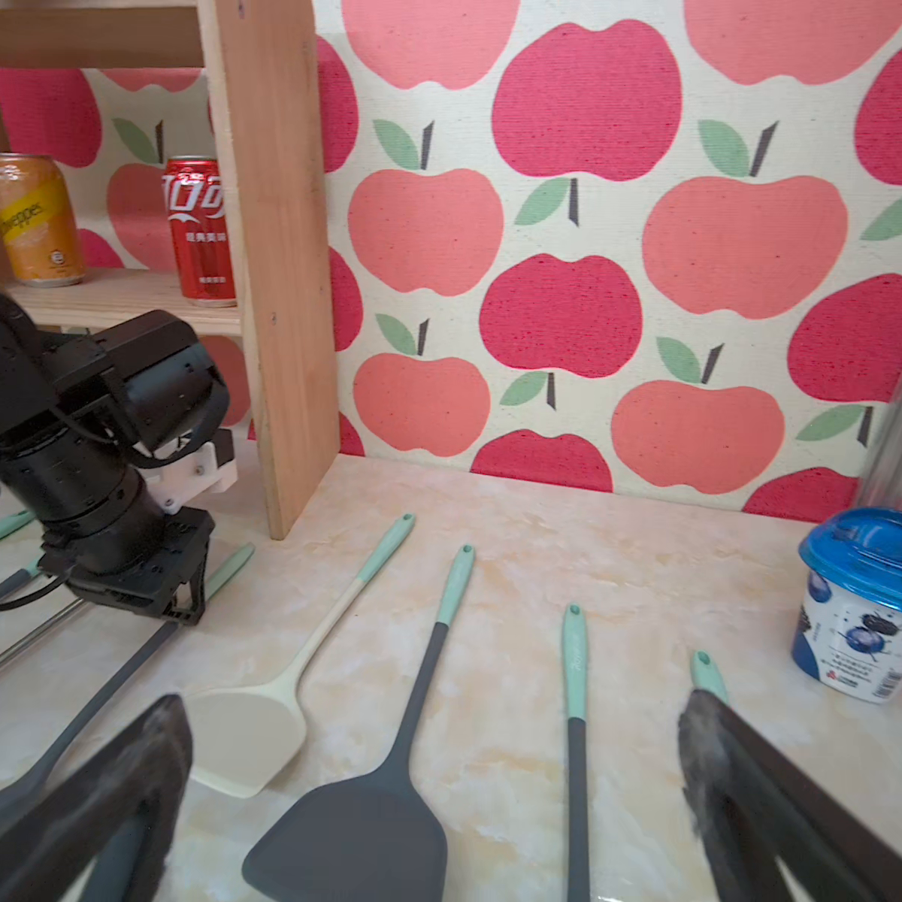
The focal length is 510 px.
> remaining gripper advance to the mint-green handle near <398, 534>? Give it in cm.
Around 35.4 centimeters.
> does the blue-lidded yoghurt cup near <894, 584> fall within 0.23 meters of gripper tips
No.
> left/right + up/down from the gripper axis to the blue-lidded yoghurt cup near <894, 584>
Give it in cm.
30.6 centimeters right, 14.5 centimeters down.
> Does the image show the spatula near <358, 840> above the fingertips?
No.
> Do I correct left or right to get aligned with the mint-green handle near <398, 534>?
Left.
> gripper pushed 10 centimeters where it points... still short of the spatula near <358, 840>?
No.
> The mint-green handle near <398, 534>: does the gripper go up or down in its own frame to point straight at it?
Down.
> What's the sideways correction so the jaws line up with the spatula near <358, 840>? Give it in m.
0.038 meters left.
